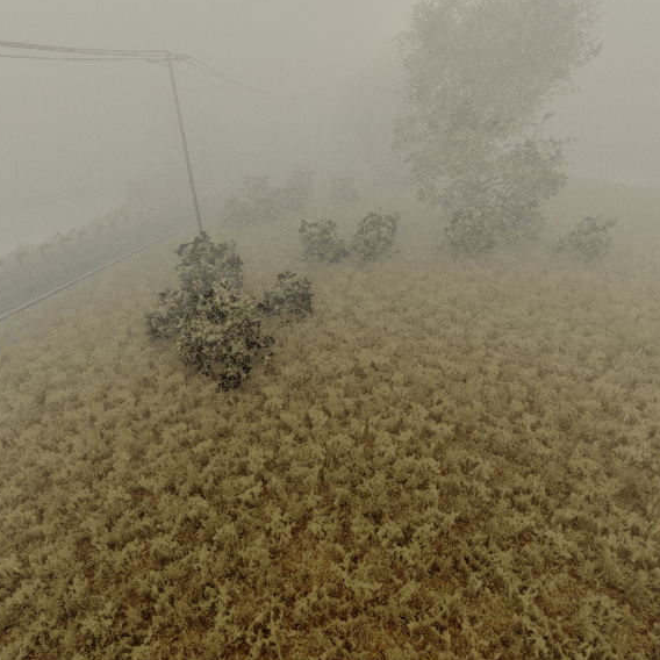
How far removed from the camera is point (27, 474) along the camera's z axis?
31.6ft

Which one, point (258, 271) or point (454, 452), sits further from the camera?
point (258, 271)

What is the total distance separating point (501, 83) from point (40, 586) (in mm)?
26282

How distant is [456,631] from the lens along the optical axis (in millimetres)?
6543

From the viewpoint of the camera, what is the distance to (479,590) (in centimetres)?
702

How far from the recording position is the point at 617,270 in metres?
18.5

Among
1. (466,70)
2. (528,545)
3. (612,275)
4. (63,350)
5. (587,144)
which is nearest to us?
(528,545)

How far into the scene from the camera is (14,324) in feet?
54.9

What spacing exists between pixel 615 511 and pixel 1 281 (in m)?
31.4

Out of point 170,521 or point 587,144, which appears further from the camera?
point 587,144

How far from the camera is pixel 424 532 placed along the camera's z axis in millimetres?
8047

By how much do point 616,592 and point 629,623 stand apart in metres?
0.49

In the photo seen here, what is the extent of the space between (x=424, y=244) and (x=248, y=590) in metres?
21.0

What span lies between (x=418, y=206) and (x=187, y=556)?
34.0 metres

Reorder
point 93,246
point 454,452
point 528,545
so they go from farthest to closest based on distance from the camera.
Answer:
1. point 93,246
2. point 454,452
3. point 528,545

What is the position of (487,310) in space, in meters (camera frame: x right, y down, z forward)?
(6.59, -0.85, 15.86)

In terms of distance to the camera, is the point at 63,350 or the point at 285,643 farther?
the point at 63,350

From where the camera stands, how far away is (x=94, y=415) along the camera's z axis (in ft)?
37.6

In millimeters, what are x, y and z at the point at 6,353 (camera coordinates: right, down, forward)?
(-13592, 970, 15166)

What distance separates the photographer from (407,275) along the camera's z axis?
789 inches

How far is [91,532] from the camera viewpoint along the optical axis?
808 cm
